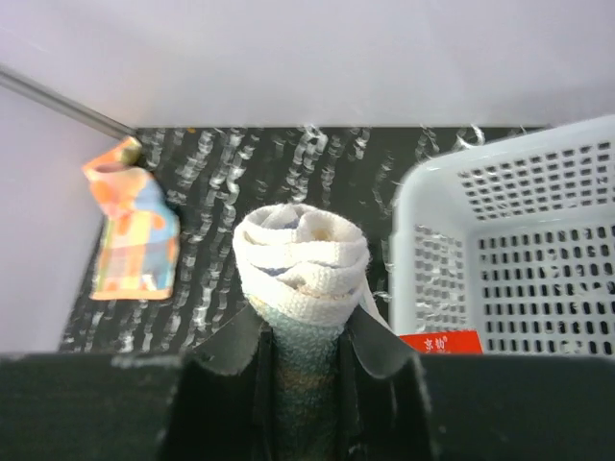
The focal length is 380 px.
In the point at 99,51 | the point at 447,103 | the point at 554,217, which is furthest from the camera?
the point at 99,51

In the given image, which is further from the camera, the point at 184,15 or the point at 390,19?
the point at 184,15

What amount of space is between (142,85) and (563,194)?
0.570 meters

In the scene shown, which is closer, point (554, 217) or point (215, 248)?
point (554, 217)

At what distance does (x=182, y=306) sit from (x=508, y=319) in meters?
0.463

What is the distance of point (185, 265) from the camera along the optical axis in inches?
24.14

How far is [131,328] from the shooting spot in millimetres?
654

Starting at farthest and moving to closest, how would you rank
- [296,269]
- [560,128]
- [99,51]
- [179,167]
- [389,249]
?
[179,167] → [99,51] → [389,249] → [560,128] → [296,269]

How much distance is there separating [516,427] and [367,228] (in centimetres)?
42.0

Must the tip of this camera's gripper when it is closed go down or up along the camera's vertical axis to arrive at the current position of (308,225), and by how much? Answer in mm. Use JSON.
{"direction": "up", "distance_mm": 22}

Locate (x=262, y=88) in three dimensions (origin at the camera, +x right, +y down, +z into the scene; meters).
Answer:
(-0.060, -0.181, 0.465)

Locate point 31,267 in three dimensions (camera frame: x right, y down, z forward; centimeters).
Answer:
(-56.6, 6.6, 75.2)

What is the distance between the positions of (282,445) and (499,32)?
298 millimetres

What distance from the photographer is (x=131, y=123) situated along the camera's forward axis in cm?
81.4

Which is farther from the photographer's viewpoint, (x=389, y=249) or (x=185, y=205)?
(x=185, y=205)

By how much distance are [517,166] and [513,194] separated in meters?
0.044

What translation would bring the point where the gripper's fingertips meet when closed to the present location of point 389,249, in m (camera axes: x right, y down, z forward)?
(0.090, -0.003, 0.275)

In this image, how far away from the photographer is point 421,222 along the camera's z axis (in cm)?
32.0

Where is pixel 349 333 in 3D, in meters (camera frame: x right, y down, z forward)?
(0.009, 0.023, 0.088)

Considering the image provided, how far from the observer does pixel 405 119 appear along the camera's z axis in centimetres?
44.3

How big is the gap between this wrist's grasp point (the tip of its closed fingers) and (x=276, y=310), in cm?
5.6

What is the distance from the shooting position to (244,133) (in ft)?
2.008

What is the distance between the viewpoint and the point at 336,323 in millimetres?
92

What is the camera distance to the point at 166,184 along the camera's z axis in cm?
70.1

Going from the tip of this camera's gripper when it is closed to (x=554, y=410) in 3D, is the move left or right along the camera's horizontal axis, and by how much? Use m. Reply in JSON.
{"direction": "right", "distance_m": 0.022}

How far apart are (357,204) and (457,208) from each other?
14.2 cm

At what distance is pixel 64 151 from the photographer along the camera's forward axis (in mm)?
768
